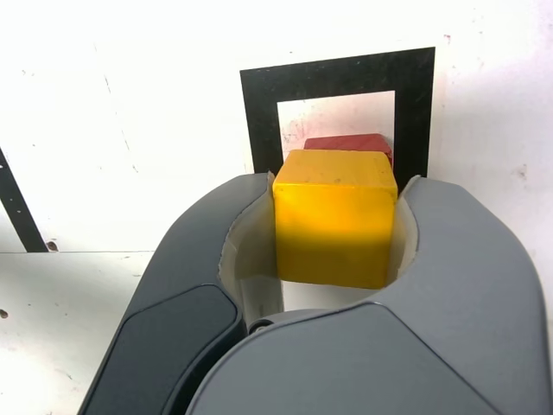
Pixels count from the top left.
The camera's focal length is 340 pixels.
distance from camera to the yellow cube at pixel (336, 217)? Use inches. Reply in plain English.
4.2 in, roughly.

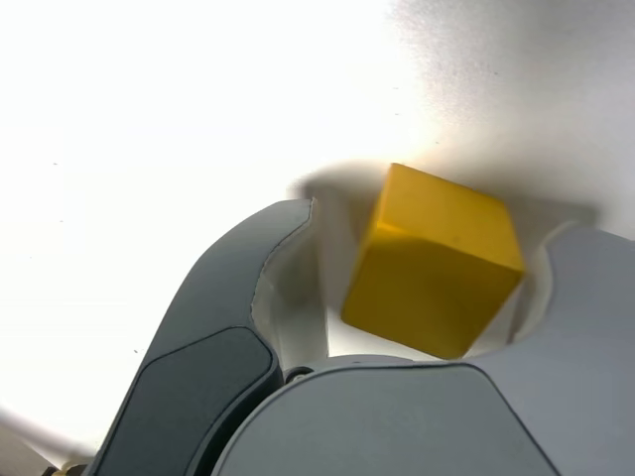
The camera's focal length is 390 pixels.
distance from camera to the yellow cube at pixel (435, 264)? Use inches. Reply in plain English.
4.0 in, roughly.

